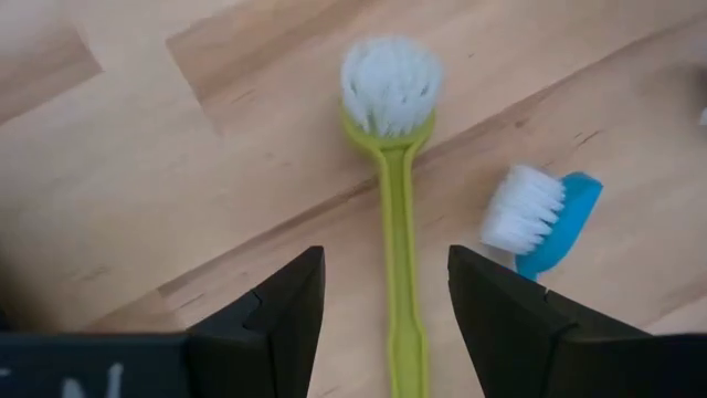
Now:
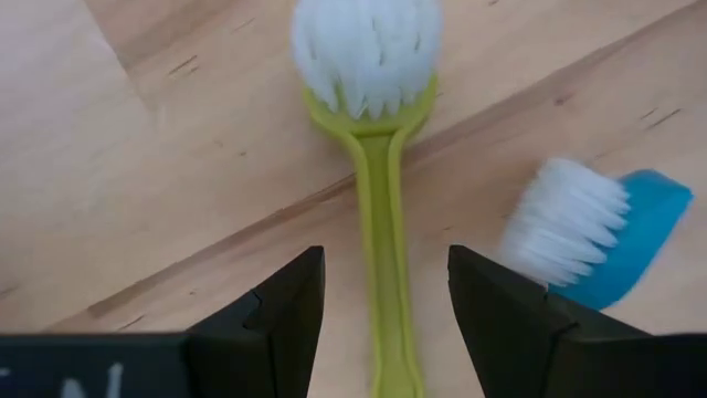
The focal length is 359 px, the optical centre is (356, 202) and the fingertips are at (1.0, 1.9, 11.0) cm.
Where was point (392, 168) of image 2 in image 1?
[406, 174]
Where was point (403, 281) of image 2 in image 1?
[413, 264]
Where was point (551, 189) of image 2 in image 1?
[515, 186]
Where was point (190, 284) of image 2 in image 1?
[240, 268]
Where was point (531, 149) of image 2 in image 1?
[500, 159]
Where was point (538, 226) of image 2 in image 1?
[507, 212]
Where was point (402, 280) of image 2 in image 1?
[412, 263]
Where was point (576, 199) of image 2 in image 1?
[532, 192]
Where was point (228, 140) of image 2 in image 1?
[277, 153]
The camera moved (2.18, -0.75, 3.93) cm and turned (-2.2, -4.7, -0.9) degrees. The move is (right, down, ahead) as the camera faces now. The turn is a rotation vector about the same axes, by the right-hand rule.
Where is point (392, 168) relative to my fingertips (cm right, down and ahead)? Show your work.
Same point in image 1: (406, 174)
Lens distortion: small
Without the rotation = (406, 174) rotated by (2.2, 4.7, 0.9) degrees = (437, 161)
Parallax in x = 437 - 392 = 45 px
Pixels from centre = 437 - 356 = 81 px
Depth = (focal length * move right - pixels from centre * move ahead) / parallax = (359 * 2.18 - 81 * 3.93) / 45 = (782.62 - 318.33) / 45 = 464.29 / 45 = 10.3 cm
Right of the camera = (x - centre x) * depth / focal length = (392 - 356) * 10.3 / 359 = 1.0 cm
Down from the camera = (y - centre y) * depth / focal length = (168 - 202) * 10.3 / 359 = -1.0 cm
Offset = (right, down, depth) - fingertips = (1.0, -1.0, 10.3) - (1.0, 1.9, 11.0) = (0.0, -2.9, -0.7) cm
Between the fingers? no
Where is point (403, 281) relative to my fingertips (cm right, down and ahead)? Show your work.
Same point in image 1: (413, 264)
Lens distortion: small
Without the rotation = (413, 264) rotated by (2.2, 4.7, 0.9) degrees = (442, 252)
Parallax in x = 442 - 403 = 39 px
Pixels from centre = 442 - 356 = 86 px
Depth = (focal length * move right - pixels from centre * move ahead) / parallax = (359 * 2.18 - 86 * 3.93) / 39 = (782.62 - 337.98) / 39 = 444.64 / 39 = 11.4 cm
Right of the camera = (x - centre x) * depth / focal length = (403 - 356) * 11.4 / 359 = 1.5 cm
Down from the camera = (y - centre y) * depth / focal length = (281 - 202) * 11.4 / 359 = 2.5 cm
Offset = (right, down, depth) - fingertips = (1.5, 2.5, 11.4) - (1.0, 1.9, 11.0) = (0.5, 0.6, 0.4) cm
Between the fingers? yes
